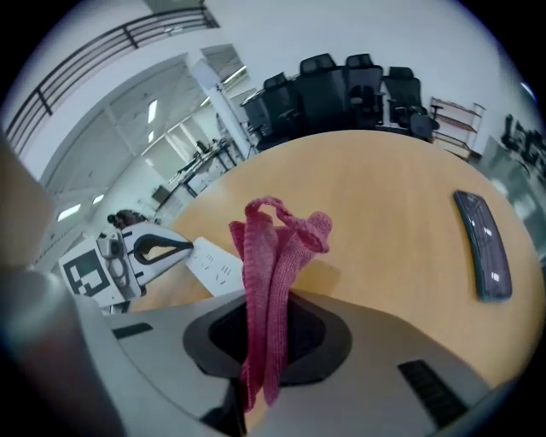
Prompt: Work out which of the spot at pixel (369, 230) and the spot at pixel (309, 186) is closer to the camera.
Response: The spot at pixel (369, 230)

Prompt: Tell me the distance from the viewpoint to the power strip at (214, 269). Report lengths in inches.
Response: Around 6.8 inches

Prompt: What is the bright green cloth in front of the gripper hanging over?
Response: The cloth in front of the gripper is pink, not green.

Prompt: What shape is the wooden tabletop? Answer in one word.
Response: Round

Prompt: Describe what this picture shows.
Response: A gripper holds a pink cloth over a light wooden table with a white power strip and a dark, shiny object on it, in an office with black chairs in the background.

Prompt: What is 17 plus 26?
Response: It is 43

